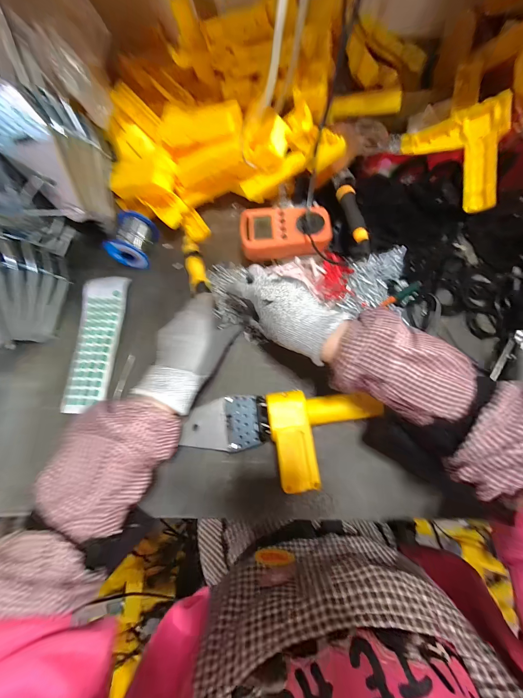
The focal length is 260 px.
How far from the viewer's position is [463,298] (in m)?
0.391

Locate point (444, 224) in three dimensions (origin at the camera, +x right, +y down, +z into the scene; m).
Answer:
(0.287, -0.194, 0.407)

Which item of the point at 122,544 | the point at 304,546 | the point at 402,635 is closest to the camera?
the point at 402,635

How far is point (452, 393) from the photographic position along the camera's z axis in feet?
0.749

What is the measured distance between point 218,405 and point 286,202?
33.7 cm

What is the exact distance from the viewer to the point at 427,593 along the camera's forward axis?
0.230m

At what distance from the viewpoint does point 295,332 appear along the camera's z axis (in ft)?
0.927

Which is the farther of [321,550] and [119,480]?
[321,550]

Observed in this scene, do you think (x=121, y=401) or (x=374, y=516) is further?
(x=374, y=516)

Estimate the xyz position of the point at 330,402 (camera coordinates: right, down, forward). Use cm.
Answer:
(8.6, 6.7, 32.7)

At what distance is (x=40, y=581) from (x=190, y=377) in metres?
0.201

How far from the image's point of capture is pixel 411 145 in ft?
1.407

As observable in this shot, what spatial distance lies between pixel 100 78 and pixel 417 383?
0.553 meters

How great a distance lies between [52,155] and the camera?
0.324 meters

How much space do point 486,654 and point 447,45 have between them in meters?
0.770

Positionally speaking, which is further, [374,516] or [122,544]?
[374,516]

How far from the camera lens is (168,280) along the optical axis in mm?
446

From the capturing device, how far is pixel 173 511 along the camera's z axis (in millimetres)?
327

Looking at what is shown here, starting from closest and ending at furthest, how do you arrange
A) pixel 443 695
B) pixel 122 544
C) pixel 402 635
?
pixel 443 695 → pixel 402 635 → pixel 122 544

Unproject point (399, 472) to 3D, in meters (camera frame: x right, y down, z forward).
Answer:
(0.179, 0.160, 0.337)

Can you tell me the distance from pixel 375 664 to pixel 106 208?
1.974ft

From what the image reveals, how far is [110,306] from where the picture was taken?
1.330 ft

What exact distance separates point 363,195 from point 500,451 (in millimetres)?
394
